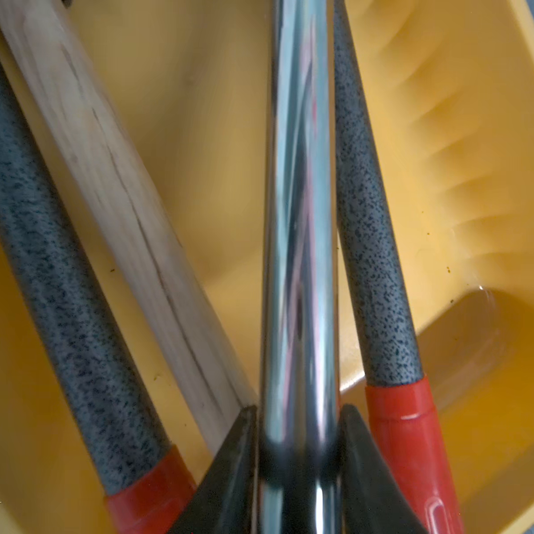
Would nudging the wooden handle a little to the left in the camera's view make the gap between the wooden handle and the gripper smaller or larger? larger
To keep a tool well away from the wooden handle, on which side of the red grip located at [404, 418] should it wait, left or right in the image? right
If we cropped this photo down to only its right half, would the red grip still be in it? yes
